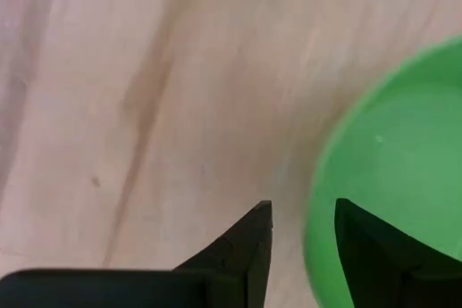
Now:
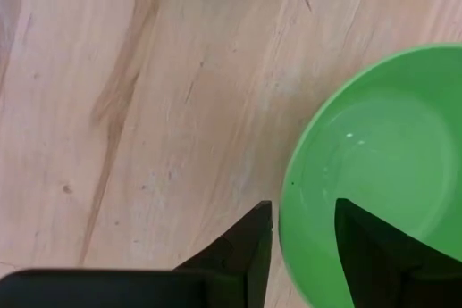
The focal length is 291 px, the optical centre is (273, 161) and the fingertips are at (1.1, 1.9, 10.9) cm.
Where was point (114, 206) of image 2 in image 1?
[144, 201]
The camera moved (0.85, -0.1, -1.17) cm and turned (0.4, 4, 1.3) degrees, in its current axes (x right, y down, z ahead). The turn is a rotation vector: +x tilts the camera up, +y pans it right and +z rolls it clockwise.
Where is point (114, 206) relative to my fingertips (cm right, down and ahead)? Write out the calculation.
Same point in image 1: (144, 201)
Lens distortion: small
With the camera's turn undone = (144, 201) rotated by (-0.4, -4, -1.3) degrees = (120, 208)
Disparity in x = 120 - 114 = 6 px, too small to triangulate
Depth ~ 13.1 cm
Right of the camera = (x - centre x) * depth / focal length = (114 - 273) * 13.1 / 291 = -7.2 cm
Down from the camera = (y - centre y) * depth / focal length = (206 - 161) * 13.1 / 291 = 2.0 cm
From the fingertips = (right, down, depth) - fingertips = (-7.2, 2.0, 13.1) - (1.1, 1.9, 10.9) = (-8.3, 0.1, 2.2) cm
Would the fingertips close on that exact spot? no
